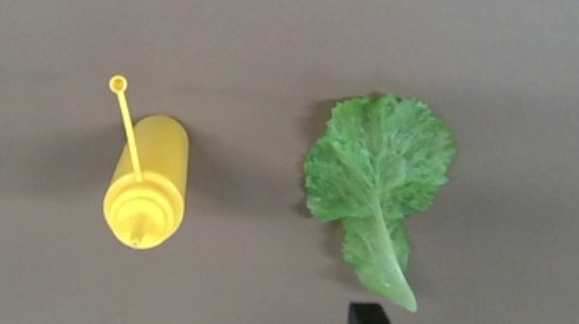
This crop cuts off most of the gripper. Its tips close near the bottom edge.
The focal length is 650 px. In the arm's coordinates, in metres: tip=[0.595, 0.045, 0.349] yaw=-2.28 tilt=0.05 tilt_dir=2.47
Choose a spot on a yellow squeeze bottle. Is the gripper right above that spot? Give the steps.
Yellow squeeze bottle: pixel (145, 186)
Where the gripper would land: (188, 85)
Error right in the image ≈ -0.023 m
Error up in the image ≈ -0.036 m
Image right, in the arm's axes = (cos(yaw), sin(yaw)) = (cos(-2.28), sin(-2.28)) = (-0.651, -0.759)
Image up, in the arm's axes = (-sin(yaw), cos(yaw)) = (0.759, -0.651)
Move = error right × image right + error up × image up = -0.023 × (-0.651, -0.759) + (-0.036) × (0.759, -0.651) = (-0.012, 0.041) m
New position = tip + move = (0.595, 0.045) + (-0.012, 0.041) = (0.583, 0.086) m
Distance to move = √((-0.012)² + 0.041²) = 0.043 m
Lined up (within 0.02 m)? 0.043 ≥ 0.02, so no
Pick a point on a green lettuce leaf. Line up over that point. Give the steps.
Green lettuce leaf: pixel (378, 162)
Where the gripper would land: (188, 85)
Error right in the image ≈ 0.147 m
Error up in the image ≈ -0.061 m
Image right, in the arm's axes = (cos(yaw), sin(yaw)) = (cos(-2.28), sin(-2.28)) = (-0.651, -0.759)
Image up, in the arm's axes = (-sin(yaw), cos(yaw)) = (0.759, -0.651)
Move = error right × image right + error up × image up = 0.147 × (-0.651, -0.759) + (-0.061) × (0.759, -0.651) = (-0.142, -0.072) m
New position = tip + move = (0.595, 0.045) + (-0.142, -0.072) = (0.453, -0.027) m
Distance to move = √((-0.142)² + (-0.072)²) = 0.159 m
Lined up before moving (within 0.02 m)? 0.159 ≥ 0.02, so no
